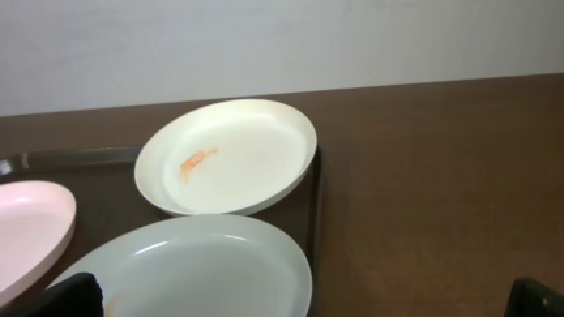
Operator: how much to nudge the hand left or right for the blue-grey plate at (182, 292)
Use millimeters.
Robot: 91 mm left
Operator: How much more forward travel do the fingers need to be level with the blue-grey plate at (182, 292)? Use millimeters.
Robot: 169 mm
